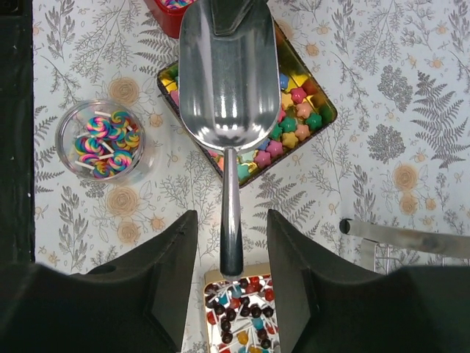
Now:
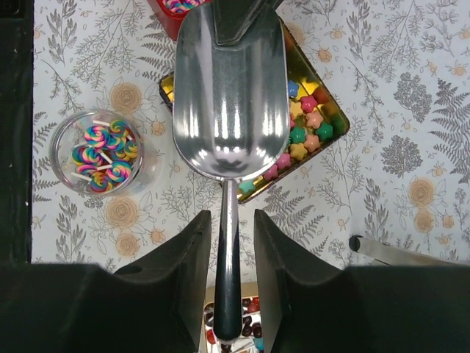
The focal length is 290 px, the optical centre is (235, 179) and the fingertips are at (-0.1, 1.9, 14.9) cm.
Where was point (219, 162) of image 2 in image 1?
[219, 138]
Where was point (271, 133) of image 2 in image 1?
[265, 111]
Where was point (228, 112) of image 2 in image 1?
[226, 94]
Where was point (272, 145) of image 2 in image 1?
[266, 120]
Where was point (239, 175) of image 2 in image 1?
[238, 146]
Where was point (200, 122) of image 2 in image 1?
[201, 104]
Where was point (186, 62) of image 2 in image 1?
[189, 51]
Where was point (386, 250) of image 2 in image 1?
[374, 230]
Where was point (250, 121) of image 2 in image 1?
[246, 102]
